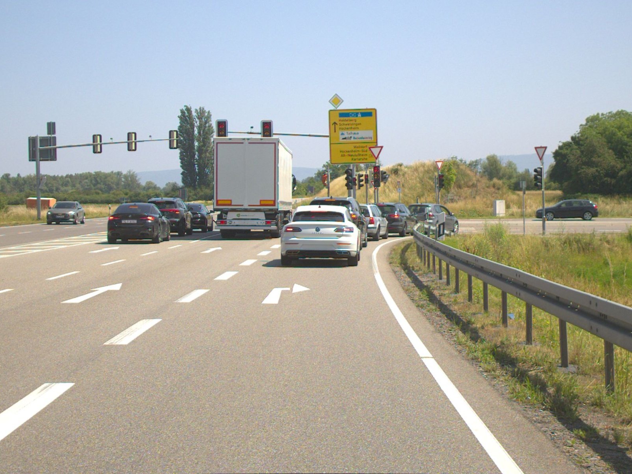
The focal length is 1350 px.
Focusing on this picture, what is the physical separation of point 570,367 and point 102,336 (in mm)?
5387

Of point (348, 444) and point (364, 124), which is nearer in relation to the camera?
point (348, 444)

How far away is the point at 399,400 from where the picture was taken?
1036 centimetres

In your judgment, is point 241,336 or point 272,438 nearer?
point 272,438

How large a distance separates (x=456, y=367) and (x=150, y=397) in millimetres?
3336

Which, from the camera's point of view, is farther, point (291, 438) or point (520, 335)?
point (520, 335)

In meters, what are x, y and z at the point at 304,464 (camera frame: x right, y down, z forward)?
(-0.07, 1.32, 7.91)

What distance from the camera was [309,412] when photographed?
977 centimetres

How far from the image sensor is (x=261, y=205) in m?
52.7

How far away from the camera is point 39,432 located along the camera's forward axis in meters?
9.03

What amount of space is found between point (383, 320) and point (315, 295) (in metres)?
4.43

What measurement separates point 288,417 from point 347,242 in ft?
69.3

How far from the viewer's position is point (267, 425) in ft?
30.4

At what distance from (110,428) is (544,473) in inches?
120

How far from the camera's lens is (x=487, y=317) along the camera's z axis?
18.0 metres

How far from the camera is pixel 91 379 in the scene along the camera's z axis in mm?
11555

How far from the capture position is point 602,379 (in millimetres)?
12040

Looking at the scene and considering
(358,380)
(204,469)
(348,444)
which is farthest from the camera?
(358,380)

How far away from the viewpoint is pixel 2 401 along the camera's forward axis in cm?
1030

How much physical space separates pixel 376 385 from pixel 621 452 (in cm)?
315

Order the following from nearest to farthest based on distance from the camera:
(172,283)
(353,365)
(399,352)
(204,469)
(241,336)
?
(204,469) < (353,365) < (399,352) < (241,336) < (172,283)

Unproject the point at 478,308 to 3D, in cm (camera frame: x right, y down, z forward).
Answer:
(233, 102, 1941)

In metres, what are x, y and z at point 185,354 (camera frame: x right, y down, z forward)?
(-1.30, 1.16, 13.47)
